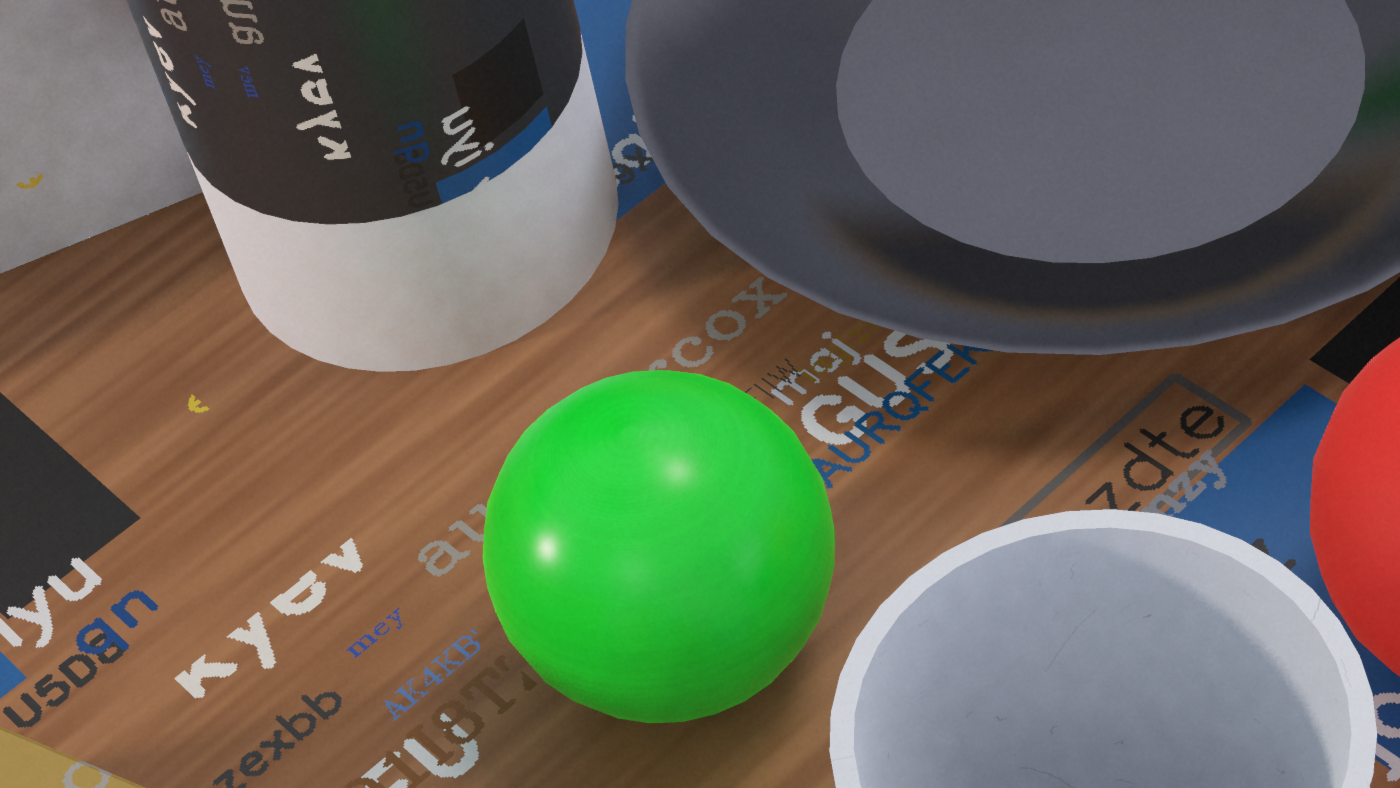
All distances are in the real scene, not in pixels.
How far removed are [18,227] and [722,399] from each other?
179 millimetres

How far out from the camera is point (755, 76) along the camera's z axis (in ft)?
1.802

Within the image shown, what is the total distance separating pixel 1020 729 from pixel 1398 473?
72 millimetres

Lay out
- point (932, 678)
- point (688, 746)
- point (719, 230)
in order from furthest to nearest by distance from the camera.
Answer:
point (719, 230), point (688, 746), point (932, 678)

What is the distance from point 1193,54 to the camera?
0.546 meters

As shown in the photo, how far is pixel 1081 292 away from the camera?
1.649 feet

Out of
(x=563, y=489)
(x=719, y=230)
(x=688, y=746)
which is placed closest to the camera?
(x=563, y=489)

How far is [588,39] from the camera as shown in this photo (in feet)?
1.904

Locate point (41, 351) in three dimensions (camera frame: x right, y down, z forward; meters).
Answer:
(-0.127, -0.008, 0.545)

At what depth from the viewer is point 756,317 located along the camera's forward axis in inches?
20.60

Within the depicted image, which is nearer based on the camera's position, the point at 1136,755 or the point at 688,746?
the point at 1136,755

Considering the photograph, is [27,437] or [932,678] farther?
[27,437]

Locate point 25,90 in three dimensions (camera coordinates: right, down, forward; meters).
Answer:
(-0.127, -0.057, 0.532)

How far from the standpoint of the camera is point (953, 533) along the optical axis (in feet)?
1.588

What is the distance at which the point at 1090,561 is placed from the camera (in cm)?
37.0

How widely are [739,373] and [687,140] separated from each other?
46 millimetres

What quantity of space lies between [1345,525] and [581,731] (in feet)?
0.428

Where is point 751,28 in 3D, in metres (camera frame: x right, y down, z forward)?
(0.010, -0.072, 0.557)

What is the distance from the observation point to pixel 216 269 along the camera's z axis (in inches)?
21.75

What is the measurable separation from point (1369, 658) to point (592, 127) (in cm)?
17.3

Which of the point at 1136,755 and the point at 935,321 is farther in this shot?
the point at 935,321

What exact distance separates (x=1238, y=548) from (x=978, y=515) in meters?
0.127

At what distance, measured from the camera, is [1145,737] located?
39.3 centimetres
